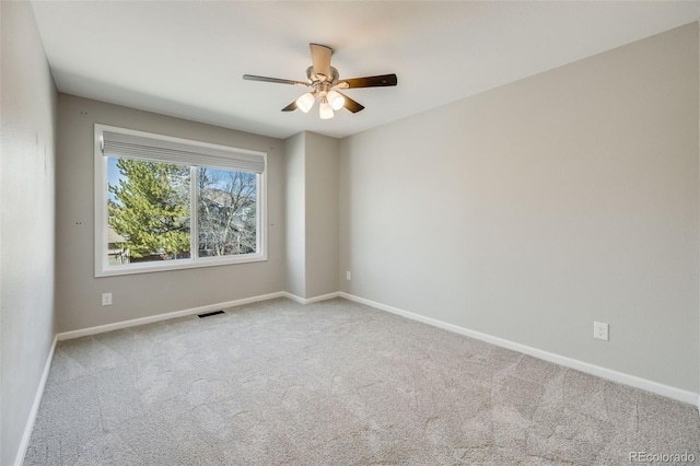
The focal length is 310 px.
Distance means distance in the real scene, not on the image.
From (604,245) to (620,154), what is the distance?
667 mm

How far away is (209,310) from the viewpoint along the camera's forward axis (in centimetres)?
396

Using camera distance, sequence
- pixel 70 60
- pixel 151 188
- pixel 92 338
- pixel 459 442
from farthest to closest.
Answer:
pixel 151 188 → pixel 92 338 → pixel 70 60 → pixel 459 442

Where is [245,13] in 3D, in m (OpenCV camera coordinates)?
(-0.64, -1.35, 1.89)

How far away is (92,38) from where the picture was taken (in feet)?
7.03

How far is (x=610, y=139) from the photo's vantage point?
2.27 meters

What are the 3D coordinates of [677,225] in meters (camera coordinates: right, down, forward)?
(2.16, -0.05, 2.03)

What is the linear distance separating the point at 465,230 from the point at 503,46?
1620mm

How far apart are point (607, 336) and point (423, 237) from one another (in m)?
1.80

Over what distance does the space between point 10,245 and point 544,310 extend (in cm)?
348

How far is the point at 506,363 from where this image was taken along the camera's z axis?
8.36 feet

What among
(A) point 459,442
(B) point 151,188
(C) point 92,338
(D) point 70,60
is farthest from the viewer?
(B) point 151,188

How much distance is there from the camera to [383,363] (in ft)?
8.39

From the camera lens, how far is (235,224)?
4348mm

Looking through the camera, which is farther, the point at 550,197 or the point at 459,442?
the point at 550,197

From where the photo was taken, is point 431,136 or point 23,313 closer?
point 23,313

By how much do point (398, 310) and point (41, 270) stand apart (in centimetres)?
333

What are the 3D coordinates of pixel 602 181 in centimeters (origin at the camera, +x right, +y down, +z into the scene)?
(189, -39, 231)

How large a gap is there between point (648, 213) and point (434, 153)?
6.13 ft

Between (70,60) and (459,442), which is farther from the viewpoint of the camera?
(70,60)

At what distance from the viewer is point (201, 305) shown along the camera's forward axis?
12.9 feet

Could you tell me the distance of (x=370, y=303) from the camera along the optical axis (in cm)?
420

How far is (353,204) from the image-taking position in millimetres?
4438
